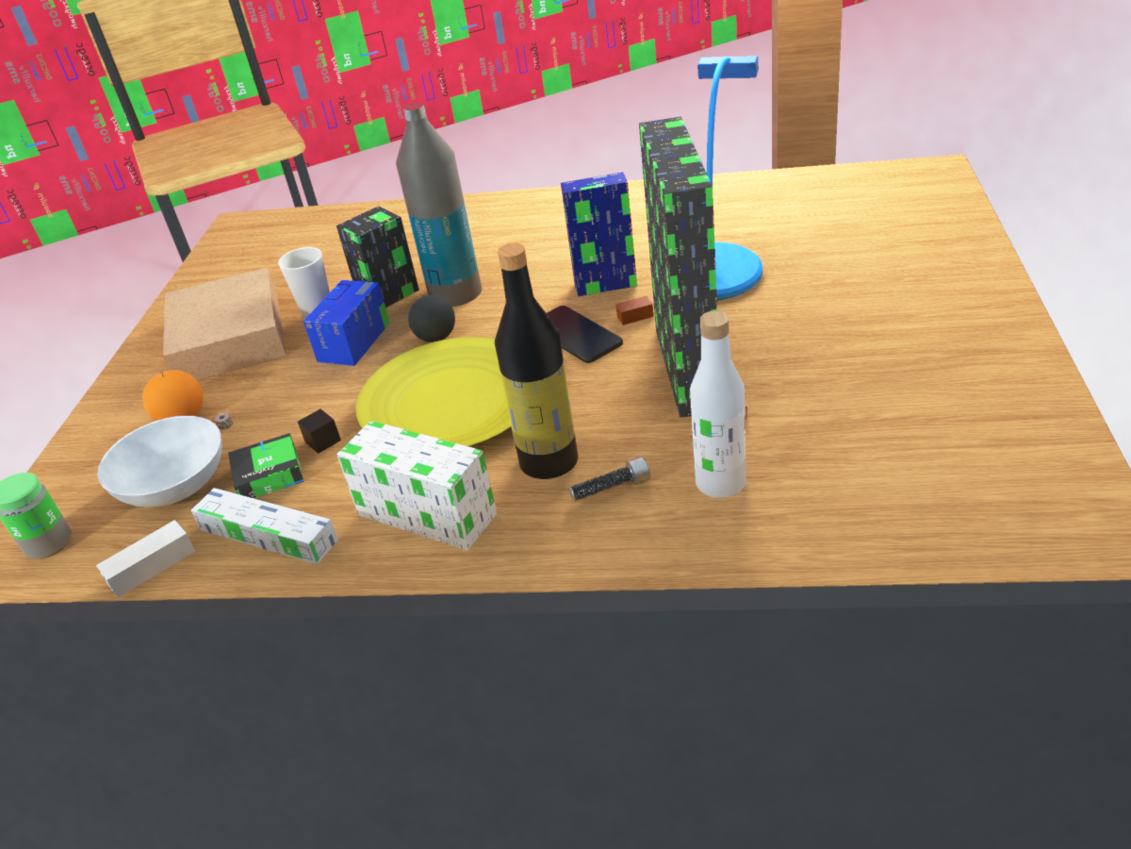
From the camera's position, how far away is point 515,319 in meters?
1.120

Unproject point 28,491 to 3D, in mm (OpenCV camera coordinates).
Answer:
(-640, 79, 1197)

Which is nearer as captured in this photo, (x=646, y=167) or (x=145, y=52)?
(x=646, y=167)

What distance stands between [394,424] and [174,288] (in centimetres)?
65.2

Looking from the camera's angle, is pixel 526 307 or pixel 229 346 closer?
pixel 526 307

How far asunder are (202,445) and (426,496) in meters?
0.405

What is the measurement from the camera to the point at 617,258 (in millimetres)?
1538

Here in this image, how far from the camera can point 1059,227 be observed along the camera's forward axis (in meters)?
2.800

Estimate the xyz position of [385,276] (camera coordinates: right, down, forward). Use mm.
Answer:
(-285, -234, 1593)

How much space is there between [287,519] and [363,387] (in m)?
0.280

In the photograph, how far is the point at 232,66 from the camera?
350.9cm

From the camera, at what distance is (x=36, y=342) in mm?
3022

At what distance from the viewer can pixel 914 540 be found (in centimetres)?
109.2

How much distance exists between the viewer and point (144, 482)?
1.333 metres

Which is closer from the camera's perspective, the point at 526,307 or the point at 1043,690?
the point at 1043,690

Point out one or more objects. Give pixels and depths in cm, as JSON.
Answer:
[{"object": "bottle", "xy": [436, 210], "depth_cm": 149.2}, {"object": "cup", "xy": [305, 277], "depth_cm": 153.4}]

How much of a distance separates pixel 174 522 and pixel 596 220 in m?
0.724

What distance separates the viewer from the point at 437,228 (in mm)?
1509
